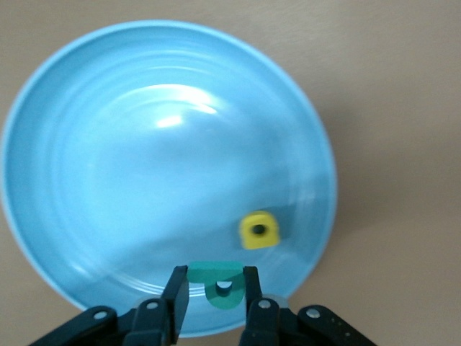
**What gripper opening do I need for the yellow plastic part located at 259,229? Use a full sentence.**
The yellow plastic part located at 259,229 has a width of 26 millimetres.

